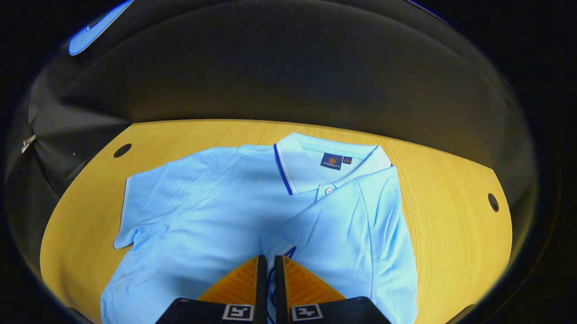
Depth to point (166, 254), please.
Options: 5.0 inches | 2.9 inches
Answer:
5.0 inches
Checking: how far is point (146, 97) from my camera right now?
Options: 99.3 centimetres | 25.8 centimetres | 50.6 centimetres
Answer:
25.8 centimetres
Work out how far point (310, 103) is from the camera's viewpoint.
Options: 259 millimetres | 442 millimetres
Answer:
259 millimetres
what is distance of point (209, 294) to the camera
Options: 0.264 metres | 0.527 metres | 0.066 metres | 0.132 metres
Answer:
0.066 metres
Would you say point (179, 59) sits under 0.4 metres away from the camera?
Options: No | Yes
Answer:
Yes
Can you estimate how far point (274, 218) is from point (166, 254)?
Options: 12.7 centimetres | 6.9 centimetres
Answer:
12.7 centimetres
